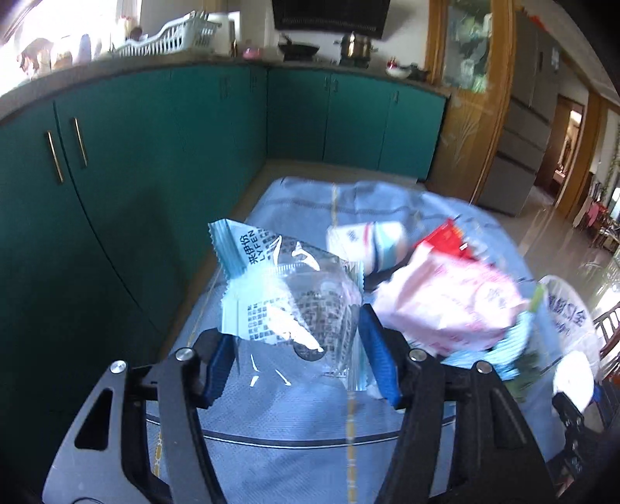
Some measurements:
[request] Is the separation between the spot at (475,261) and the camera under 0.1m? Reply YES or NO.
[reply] NO.
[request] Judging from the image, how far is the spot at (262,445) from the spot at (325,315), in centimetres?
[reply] About 13.8cm, straight-line.
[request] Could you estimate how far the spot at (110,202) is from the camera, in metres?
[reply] 0.364m.
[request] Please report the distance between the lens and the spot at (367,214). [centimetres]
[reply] Roughly 38.0cm.
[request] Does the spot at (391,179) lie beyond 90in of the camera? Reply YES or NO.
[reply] NO.
